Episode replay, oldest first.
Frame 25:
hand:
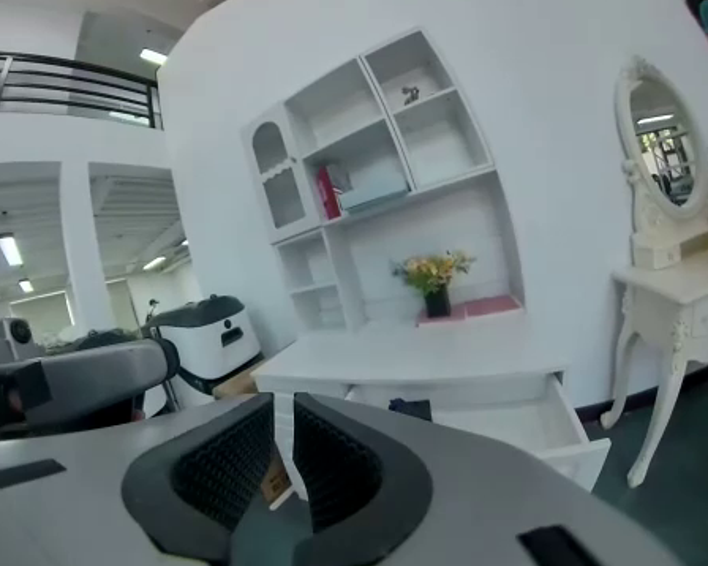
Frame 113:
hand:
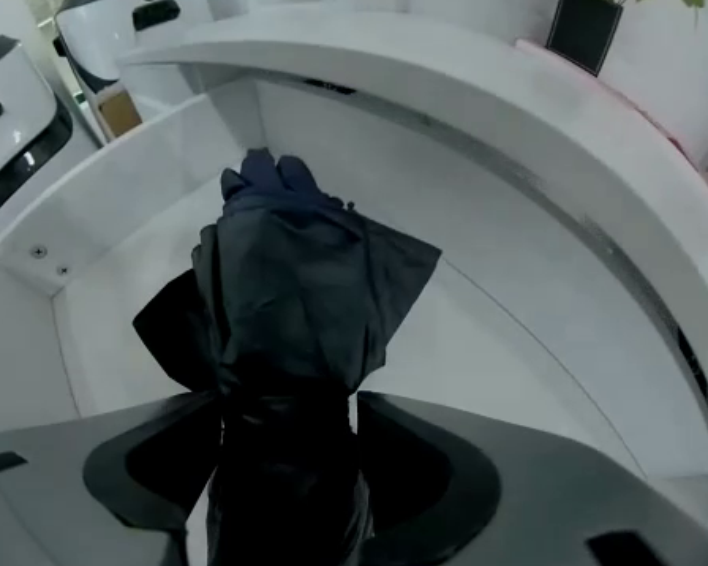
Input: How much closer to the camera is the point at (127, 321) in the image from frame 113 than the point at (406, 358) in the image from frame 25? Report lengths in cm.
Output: 62.8 centimetres
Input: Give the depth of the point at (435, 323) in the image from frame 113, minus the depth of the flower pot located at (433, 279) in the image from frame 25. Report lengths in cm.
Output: -72.2 centimetres
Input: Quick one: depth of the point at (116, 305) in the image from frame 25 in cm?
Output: around 384.8 centimetres
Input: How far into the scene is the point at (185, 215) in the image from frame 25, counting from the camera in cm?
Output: around 164.6 centimetres
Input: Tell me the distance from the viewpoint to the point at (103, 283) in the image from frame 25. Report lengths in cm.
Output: around 102.5 centimetres
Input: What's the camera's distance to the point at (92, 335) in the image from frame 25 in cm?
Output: around 55.5 centimetres
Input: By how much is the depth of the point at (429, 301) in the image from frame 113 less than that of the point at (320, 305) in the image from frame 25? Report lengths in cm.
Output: 116.7 centimetres
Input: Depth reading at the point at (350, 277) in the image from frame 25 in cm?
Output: around 115.8 centimetres
